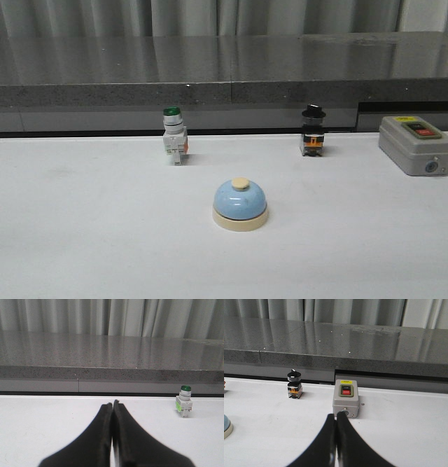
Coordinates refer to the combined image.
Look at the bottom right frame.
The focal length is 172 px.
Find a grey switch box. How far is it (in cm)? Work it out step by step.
Pixel: (345, 398)
Endpoints: (333, 397), (359, 399)
Size in the image = sqrt((359 - 333)**2 + (399 - 397)**2) = 26 px
Real size ~ 5.8 cm
Distance = focal length * real size / size in the image = 172 * 5.8 / 26 = 38.4 cm
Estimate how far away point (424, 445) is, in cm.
33.9
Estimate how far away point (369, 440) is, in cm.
34.3
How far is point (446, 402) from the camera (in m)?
0.482
